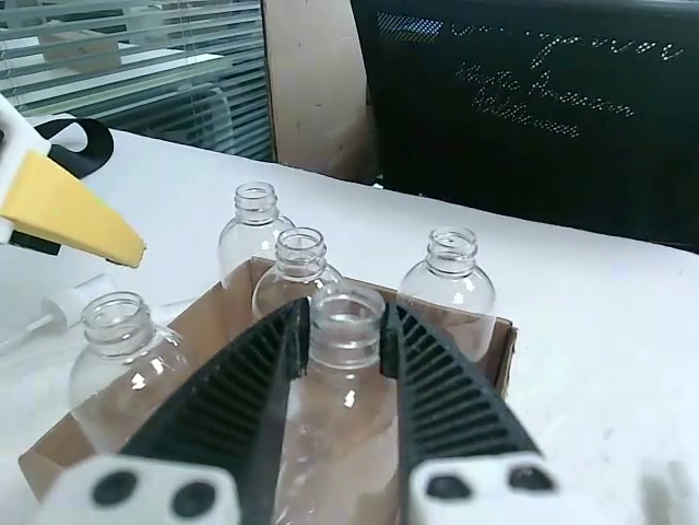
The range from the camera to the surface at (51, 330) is 13.0 inches.
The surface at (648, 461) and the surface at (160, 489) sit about 10.7 inches from each other.
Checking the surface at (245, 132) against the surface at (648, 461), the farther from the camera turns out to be the surface at (245, 132).
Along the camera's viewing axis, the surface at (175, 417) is 3.6 inches out.
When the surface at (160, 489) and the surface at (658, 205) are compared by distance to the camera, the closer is the surface at (160, 489).
